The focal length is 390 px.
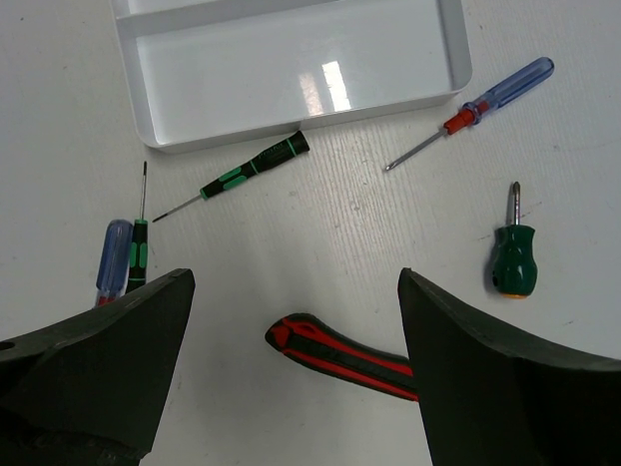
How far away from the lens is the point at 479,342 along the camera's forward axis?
0.081 meters

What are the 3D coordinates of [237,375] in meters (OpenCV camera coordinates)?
(-0.064, 0.125, 0.340)

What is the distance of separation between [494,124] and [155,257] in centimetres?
31.6

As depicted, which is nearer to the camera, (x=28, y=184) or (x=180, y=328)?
(x=180, y=328)

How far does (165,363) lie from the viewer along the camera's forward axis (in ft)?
0.407

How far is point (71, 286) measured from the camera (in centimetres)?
33.6

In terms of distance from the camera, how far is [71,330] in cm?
8.7

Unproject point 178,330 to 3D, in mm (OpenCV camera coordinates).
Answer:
(-46, 34, 135)

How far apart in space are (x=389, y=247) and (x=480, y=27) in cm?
20.5

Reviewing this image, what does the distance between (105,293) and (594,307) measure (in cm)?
42.7

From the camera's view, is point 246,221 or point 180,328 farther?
point 246,221

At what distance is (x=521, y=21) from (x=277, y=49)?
0.212m

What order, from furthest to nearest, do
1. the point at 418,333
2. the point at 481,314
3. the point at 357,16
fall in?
1. the point at 357,16
2. the point at 418,333
3. the point at 481,314

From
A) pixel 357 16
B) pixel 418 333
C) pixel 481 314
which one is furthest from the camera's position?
pixel 357 16

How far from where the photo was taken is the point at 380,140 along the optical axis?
33.6 centimetres

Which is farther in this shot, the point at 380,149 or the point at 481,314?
the point at 380,149

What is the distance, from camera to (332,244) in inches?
13.33

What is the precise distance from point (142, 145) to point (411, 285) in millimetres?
283

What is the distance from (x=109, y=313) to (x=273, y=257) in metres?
0.241

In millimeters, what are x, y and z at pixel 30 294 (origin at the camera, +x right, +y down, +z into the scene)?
(-243, 54, 336)

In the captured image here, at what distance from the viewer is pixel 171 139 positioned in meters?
0.332

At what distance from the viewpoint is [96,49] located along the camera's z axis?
1.083ft

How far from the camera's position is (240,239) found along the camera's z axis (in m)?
0.337
